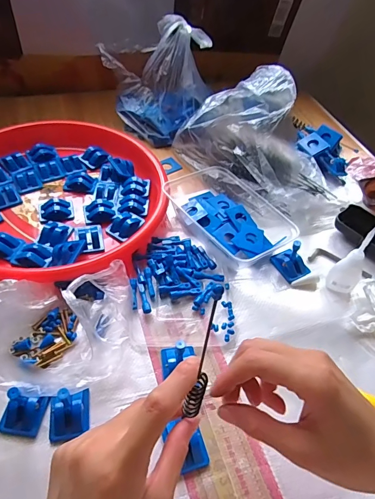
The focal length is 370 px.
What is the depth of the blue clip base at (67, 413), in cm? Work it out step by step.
Endpoints: (64, 388), (64, 442)
Physical size ≈ 4.7 cm
Apparent size = 442 − 388 = 54 px
Depth = focal length × physical size ÷ apparent size = 370 × 4.7 ÷ 54 = 32.2 cm
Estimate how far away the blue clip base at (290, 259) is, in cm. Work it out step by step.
Endpoints: (270, 261), (300, 242)
Physical size ≈ 4.5 cm
Apparent size = √((300 − 270)² + (261 − 242)²) = 36 px
Depth = focal length × physical size ÷ apparent size = 370 × 4.5 ÷ 36 = 46.2 cm
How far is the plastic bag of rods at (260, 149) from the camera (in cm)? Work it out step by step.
Endpoints: (197, 109), (347, 205)
Physical size ≈ 25.7 cm
Apparent size = √((347 − 197)² + (205 − 109)²) = 178 px
Depth = focal length × physical size ÷ apparent size = 370 × 25.7 ÷ 178 = 53.4 cm
